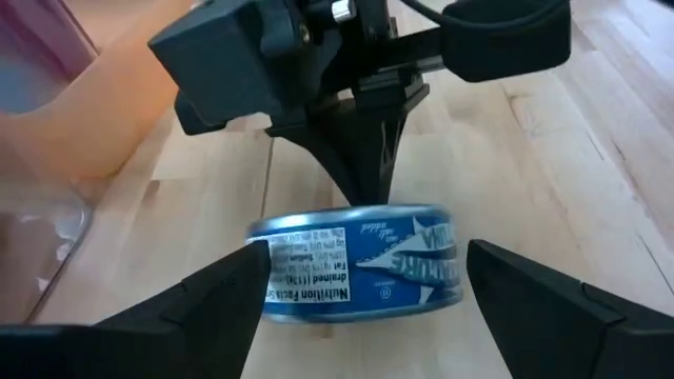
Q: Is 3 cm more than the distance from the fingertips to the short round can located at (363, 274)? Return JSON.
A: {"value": true}
